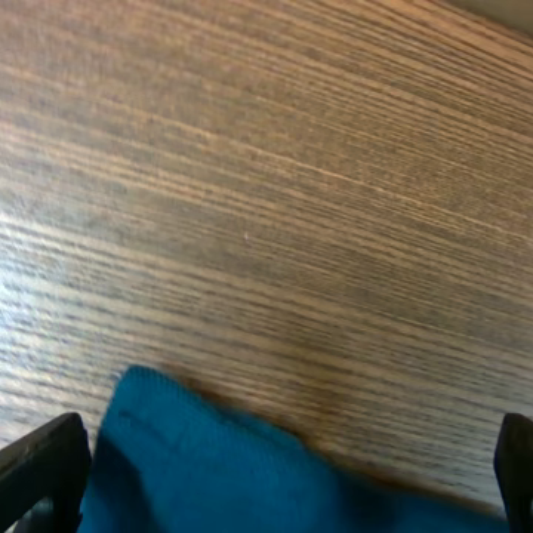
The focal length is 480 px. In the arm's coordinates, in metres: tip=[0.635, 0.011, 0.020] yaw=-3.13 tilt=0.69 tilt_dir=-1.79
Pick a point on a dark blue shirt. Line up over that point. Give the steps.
Dark blue shirt: pixel (222, 474)
Where the gripper would land: (271, 423)
Error right in the picture ≈ -0.011 m
Error up in the picture ≈ -0.012 m
Picture right, in the arm's axes = (cos(yaw), sin(yaw)) = (cos(-3.13), sin(-3.13)) = (-1.000, -0.012)
Picture up, in the arm's axes = (-sin(yaw), cos(yaw)) = (0.012, -1.000)
Move = error right × picture right + error up × picture up = -0.011 × (-1.000, -0.012) + (-0.012) × (0.012, -1.000) = (0.011, 0.012) m
Target = tip + move = (0.635, 0.011) + (0.011, 0.012) = (0.646, 0.023) m
Distance to move = √(0.011² + 0.012²) = 0.016 m
Lined up already (within 0.02 m)? 0.016 < 0.02, so yes
